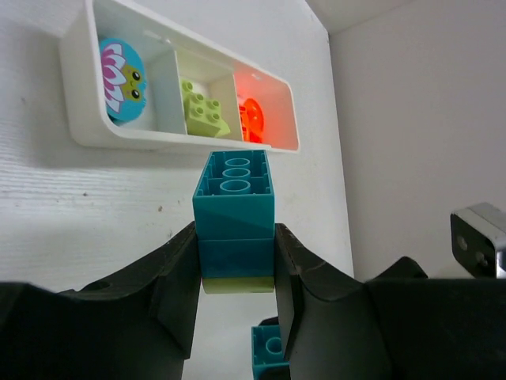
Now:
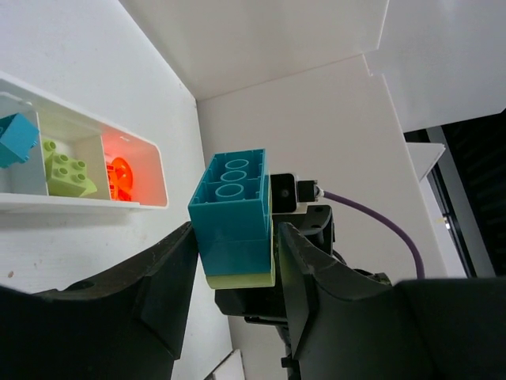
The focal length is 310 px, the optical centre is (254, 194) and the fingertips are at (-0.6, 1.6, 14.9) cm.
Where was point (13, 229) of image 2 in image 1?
[161, 167]
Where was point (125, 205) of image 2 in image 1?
[256, 147]
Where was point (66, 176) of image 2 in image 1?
[202, 116]
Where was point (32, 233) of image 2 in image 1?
[175, 172]
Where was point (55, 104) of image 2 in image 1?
[192, 40]
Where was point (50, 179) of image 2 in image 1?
[188, 118]
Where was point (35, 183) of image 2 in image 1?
[175, 122]
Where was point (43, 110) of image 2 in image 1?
[180, 48]
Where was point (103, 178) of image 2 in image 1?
[235, 119]
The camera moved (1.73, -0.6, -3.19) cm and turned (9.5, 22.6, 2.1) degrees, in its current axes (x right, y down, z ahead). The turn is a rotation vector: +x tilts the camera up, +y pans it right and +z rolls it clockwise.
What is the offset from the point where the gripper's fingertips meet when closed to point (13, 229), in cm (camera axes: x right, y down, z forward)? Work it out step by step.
In image 1: (161, 167)
Lens distortion: small, but the parallax is too slight for a reliable depth
Estimated depth ≈ 27.0 cm
Right of the camera ≈ -21.2 cm
Down from the camera ≈ 3.1 cm
From the fingertips = (right, down, depth) - fingertips = (-21.2, 3.1, 27.0) - (-0.6, 1.6, 14.9) = (-20.6, 1.5, 12.1) cm
Would closing now pinch that exact spot? no
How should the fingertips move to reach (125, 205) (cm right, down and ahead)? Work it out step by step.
In image 1: (256, 147)
Lens distortion: small
With the camera's turn undone = (256, 147) rotated by (-9.5, -22.6, -2.1) degrees = (127, 200)
Shift in y = 200 - 205 = -5 px, too small to triangulate
Estimated depth ≈ 33.5 cm
Right of the camera = (x - centre x) × depth / focal length = (125 - 254) × 33.5 / 310 = -13.9 cm
Down from the camera = (y - centre y) × depth / focal length = (205 - 194) × 33.5 / 310 = 1.2 cm
From the fingertips = (right, down, depth) - fingertips = (-13.9, 1.2, 33.5) - (-0.6, 1.6, 14.9) = (-13.3, -0.4, 18.6) cm
Would closing now pinch that exact spot? no
